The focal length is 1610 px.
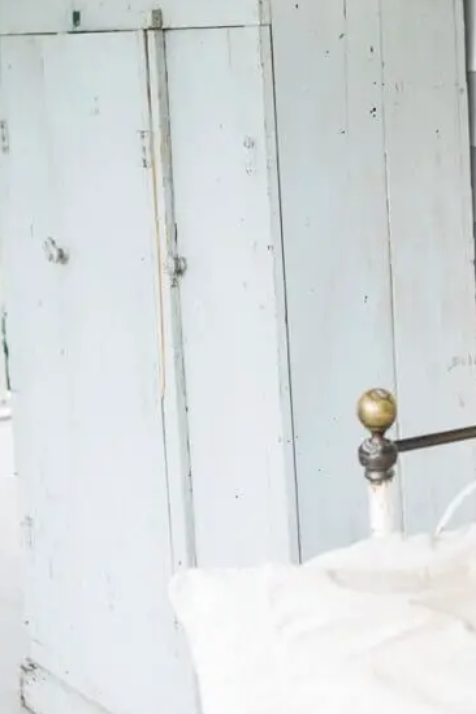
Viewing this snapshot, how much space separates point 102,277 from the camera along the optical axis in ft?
9.81

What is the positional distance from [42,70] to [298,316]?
32.9 inches

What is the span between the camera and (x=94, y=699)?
3.25 meters

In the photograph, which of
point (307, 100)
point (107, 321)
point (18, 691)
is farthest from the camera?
point (18, 691)

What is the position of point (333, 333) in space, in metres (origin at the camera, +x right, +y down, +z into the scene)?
(0.15, -0.04, 2.61)

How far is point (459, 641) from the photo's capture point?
5.37 feet

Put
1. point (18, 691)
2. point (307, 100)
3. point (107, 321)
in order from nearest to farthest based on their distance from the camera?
point (307, 100) < point (107, 321) < point (18, 691)

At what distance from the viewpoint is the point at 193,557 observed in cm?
287

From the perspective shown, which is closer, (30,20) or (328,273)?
(328,273)

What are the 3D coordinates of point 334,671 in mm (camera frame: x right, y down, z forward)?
(95, 305, 1610)

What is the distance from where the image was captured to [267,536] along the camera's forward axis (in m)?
2.68

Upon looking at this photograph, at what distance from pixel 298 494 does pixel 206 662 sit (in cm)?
93

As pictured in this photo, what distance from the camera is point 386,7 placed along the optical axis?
8.50ft

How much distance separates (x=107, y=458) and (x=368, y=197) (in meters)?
0.78

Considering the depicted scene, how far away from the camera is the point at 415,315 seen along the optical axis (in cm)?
269

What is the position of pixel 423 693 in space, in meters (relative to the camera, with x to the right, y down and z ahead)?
(0.18, 0.33, 1.60)

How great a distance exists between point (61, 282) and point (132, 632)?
67cm

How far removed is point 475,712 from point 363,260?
1.14 m

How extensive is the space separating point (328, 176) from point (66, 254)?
2.30ft

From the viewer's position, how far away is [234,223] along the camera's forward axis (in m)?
2.62

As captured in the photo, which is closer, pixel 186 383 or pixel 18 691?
pixel 186 383

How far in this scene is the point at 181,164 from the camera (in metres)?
2.72
